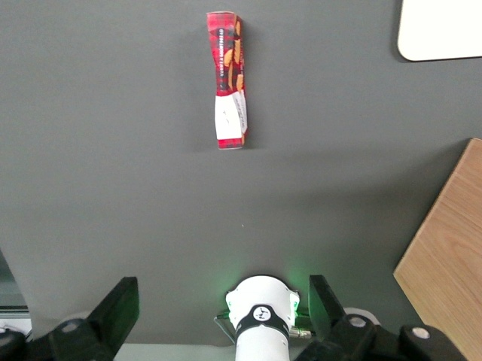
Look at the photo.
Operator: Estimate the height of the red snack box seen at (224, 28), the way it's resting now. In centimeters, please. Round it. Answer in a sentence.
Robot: Its top is 10 centimeters up.
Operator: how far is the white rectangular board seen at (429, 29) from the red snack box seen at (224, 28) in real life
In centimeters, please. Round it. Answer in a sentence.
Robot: My estimate is 36 centimeters.
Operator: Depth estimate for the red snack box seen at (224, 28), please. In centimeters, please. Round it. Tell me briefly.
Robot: Depth: 45 centimeters.
